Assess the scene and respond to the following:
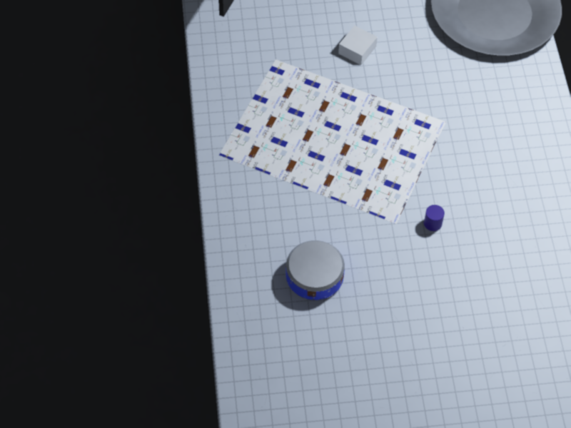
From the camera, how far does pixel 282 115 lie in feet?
6.782

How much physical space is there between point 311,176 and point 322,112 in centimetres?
12.4

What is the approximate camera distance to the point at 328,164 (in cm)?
201.8

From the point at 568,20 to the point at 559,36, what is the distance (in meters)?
0.059

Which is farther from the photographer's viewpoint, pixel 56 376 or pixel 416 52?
pixel 56 376

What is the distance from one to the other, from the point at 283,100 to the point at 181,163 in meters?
0.981

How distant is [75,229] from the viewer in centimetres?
293.3

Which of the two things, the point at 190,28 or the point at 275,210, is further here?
the point at 190,28

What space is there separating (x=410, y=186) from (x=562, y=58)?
4.447ft

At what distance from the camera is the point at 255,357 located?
6.038 feet

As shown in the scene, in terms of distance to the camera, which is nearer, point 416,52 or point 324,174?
point 324,174

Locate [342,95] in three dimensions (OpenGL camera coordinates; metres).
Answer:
(0.091, 0.189, -2.089)

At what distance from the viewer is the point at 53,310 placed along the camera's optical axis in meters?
2.822

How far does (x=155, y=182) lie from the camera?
3.003 meters

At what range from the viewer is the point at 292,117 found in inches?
81.31

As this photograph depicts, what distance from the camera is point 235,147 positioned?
203.3 centimetres

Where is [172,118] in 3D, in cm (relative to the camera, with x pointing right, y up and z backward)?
(-26.9, 22.6, -310.1)
